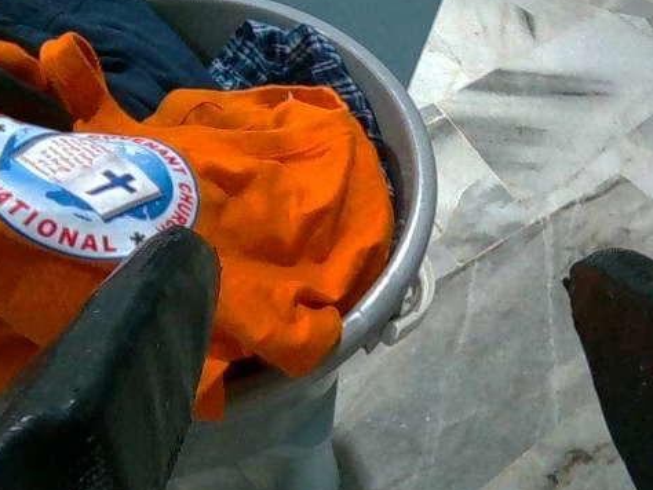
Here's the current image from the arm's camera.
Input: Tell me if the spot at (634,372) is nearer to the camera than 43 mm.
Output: nope
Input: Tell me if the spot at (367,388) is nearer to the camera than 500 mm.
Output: nope
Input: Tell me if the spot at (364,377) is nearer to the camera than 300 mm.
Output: nope
